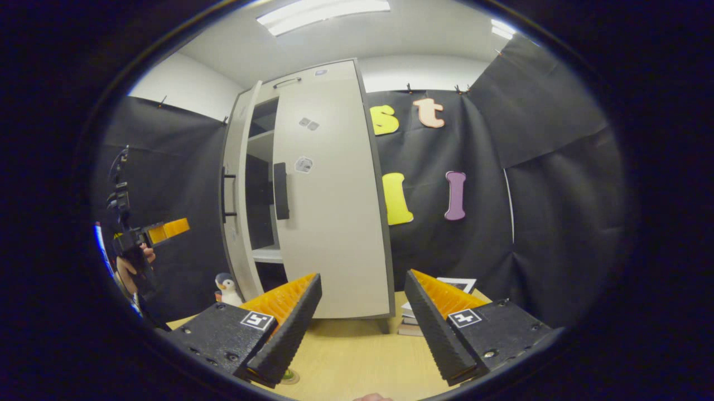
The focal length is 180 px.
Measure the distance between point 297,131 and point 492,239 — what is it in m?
1.17

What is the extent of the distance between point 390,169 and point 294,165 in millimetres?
601

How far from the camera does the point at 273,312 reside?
0.08 meters

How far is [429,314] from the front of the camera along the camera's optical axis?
0.08m

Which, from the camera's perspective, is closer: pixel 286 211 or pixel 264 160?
pixel 286 211

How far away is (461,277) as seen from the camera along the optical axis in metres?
0.90

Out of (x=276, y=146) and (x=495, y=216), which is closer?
(x=276, y=146)

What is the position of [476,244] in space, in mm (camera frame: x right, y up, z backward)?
(701, -265, -873)

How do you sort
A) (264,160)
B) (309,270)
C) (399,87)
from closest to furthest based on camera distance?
(309,270) < (264,160) < (399,87)

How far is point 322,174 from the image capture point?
0.43 metres

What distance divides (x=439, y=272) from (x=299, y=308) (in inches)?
41.02

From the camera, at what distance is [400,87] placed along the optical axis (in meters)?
1.01

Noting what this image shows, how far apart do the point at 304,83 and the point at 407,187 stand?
0.72 m

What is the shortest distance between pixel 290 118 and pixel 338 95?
0.16 m

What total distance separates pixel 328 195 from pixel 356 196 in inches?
2.65

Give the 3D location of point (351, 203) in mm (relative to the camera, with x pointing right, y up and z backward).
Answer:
(-16, 3, -420)

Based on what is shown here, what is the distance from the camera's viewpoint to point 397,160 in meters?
0.92

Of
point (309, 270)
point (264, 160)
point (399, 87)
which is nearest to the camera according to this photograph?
point (309, 270)

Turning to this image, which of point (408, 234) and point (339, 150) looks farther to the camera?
point (408, 234)

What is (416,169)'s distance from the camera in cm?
89.9

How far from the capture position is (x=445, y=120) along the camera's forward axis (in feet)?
2.93

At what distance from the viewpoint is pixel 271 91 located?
18.66 inches

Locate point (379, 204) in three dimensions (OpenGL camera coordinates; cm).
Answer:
(5.1, 0.2, -41.4)
